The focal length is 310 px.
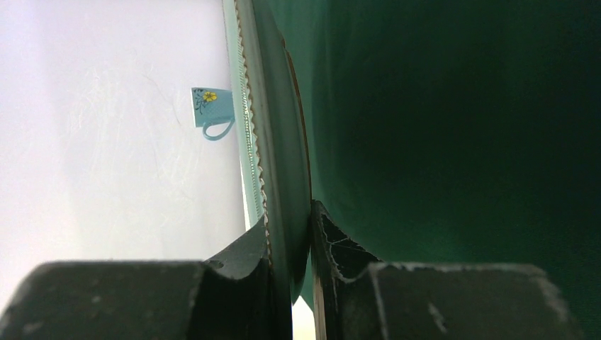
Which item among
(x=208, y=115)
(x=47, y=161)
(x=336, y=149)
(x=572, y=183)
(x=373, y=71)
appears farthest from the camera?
(x=47, y=161)

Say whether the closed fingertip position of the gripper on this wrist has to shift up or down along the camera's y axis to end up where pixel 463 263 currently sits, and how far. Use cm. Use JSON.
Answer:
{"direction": "down", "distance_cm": 2.4}

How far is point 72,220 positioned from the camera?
0.711 meters

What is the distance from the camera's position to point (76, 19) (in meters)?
0.644

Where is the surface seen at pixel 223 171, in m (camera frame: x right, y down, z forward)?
(-0.199, 0.000, 0.809)

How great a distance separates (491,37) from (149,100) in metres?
0.753

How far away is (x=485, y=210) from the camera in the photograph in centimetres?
12.1

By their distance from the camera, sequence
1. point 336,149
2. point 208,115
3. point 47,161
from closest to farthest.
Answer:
point 336,149 → point 208,115 → point 47,161

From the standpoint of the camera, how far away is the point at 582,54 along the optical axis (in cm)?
8.4

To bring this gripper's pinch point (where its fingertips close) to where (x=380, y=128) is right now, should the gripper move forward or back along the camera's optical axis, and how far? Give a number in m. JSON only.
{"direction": "forward", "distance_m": 0.034}

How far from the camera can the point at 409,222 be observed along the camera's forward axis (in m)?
0.167

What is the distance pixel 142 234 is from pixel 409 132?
2.565ft

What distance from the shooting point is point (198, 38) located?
0.731 meters

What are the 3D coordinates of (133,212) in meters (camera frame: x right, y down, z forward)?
(-0.409, 0.101, 0.754)

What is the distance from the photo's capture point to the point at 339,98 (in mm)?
224

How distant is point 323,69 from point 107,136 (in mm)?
656

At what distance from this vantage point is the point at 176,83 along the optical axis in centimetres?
73.3

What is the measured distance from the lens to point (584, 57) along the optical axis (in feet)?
0.275

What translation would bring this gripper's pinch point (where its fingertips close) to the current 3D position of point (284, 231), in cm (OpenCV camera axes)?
(-0.3, 0.3, -5.1)

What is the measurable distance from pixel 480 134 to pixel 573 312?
0.065 metres

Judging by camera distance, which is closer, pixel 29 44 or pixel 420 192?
pixel 420 192

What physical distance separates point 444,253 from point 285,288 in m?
0.090

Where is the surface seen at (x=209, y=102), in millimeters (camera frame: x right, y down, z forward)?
(-181, -139, 617)

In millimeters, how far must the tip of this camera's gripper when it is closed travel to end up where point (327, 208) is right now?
120

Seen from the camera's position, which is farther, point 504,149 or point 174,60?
point 174,60

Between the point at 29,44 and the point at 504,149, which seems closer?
the point at 504,149
